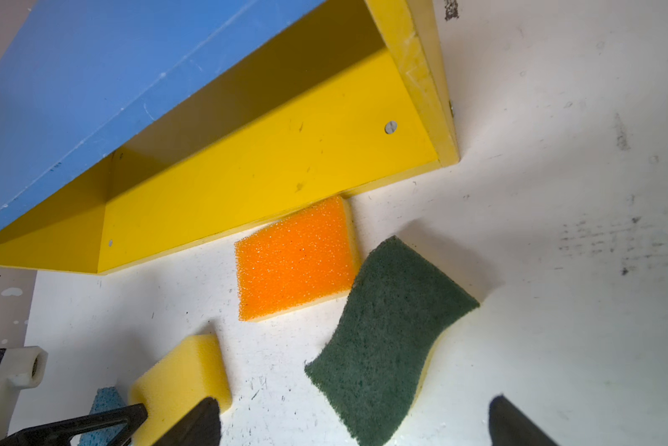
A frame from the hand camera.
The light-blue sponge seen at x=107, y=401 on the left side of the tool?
Yes
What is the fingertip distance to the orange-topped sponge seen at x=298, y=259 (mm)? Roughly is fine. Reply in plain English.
The gap between the jaw tips and the orange-topped sponge seen at x=298, y=259 is about 145 millimeters.
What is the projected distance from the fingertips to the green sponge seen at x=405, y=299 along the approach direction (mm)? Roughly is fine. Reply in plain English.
Along the tool axis, the green sponge seen at x=405, y=299 sits beyond the tool tip by 82 millimeters.
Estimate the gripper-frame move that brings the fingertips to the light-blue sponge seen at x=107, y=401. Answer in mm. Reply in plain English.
The hand-frame displacement from the fingertips to the light-blue sponge seen at x=107, y=401 is 292 millimeters left, 210 millimeters down and 160 millimeters forward.
